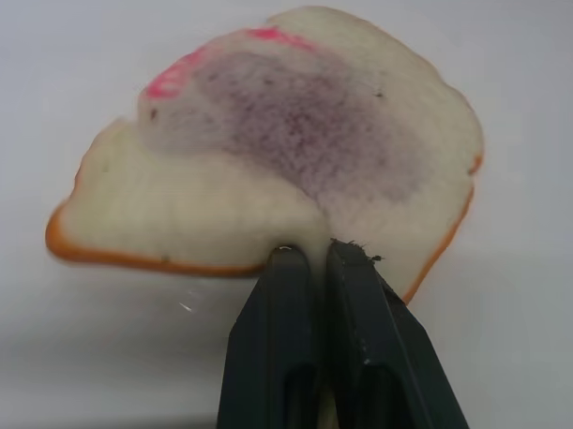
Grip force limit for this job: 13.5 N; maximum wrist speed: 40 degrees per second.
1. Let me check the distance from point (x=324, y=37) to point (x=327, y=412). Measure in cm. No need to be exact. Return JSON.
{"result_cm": 12}
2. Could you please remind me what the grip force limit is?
It is 13.5 N.
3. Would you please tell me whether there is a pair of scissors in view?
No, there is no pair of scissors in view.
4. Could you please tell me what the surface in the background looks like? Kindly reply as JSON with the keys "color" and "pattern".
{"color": "white", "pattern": "plain"}
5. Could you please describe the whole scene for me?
Dark gripper jaws reach in from the bottom of the photo and pinch a soft, pale item that looks like a slice of bread with a brown edge. The item is bent and folded where it is held, and it has a purplish patch and some bright pink marks. The background is plain and whitish.
